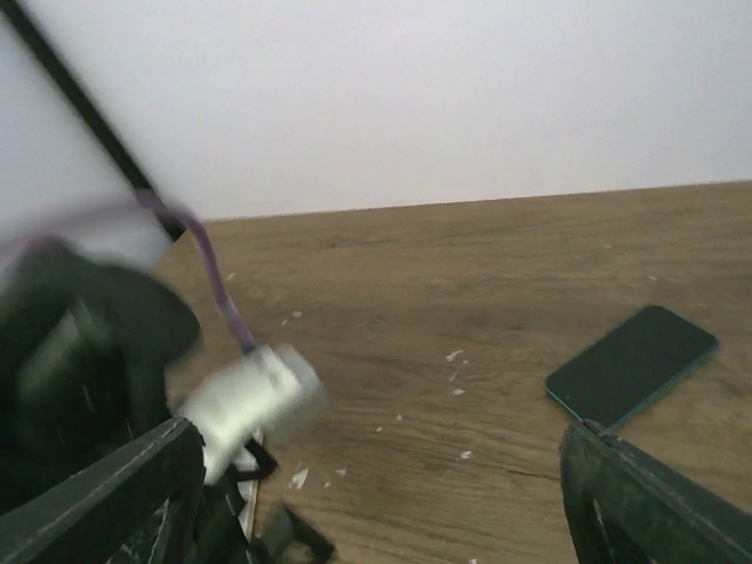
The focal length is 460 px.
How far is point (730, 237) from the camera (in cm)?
48.5
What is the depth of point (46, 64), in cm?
72.9
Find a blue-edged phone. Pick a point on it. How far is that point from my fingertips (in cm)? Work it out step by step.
Where the fingertips would meet: at (381, 447), depth ≈ 9.5 cm
Blue-edged phone: at (623, 373), depth ≈ 40.4 cm
Ahead = object depth - fingertip depth = 40.4 - 9.5 = 30.9 cm
Right of the fingertips ≈ 22.0 cm
Down from the fingertips ≈ 4.7 cm
Total distance = √(ahead² + right² + down²) = √(30.9² + 22.0² + 4.7²) = 38.2 cm
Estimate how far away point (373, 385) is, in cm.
49.3
